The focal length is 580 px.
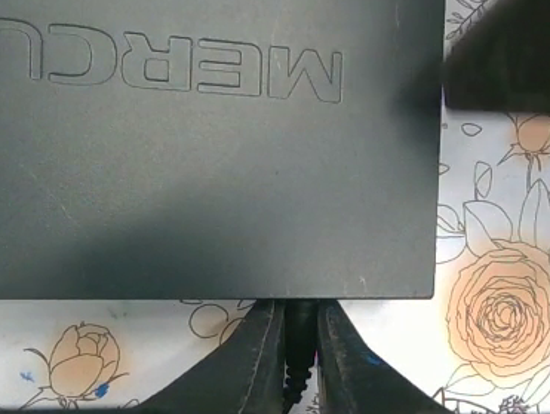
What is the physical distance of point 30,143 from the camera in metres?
0.117

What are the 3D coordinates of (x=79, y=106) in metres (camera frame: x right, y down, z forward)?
(-0.039, -0.020, 0.119)

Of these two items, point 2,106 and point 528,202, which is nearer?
point 2,106

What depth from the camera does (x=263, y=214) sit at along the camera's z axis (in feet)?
0.411

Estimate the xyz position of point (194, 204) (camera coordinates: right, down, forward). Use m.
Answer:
(-0.017, 0.000, 0.123)

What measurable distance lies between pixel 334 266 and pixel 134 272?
0.043 meters

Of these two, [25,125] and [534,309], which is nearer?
[25,125]

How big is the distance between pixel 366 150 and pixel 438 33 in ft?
0.103

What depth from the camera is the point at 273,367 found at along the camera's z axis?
10.3 cm

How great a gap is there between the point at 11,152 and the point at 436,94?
0.090 m

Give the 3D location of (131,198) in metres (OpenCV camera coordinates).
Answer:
(-0.029, -0.002, 0.121)

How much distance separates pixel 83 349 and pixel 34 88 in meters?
0.063

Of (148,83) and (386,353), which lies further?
(386,353)

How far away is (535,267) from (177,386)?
121mm

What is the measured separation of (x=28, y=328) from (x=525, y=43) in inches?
4.90

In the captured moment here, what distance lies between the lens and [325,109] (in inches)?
5.01

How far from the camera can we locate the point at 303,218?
4.99 inches

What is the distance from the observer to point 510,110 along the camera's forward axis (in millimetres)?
109

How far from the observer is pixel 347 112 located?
128 mm

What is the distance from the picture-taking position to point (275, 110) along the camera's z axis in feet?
0.412

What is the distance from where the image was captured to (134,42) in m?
0.121
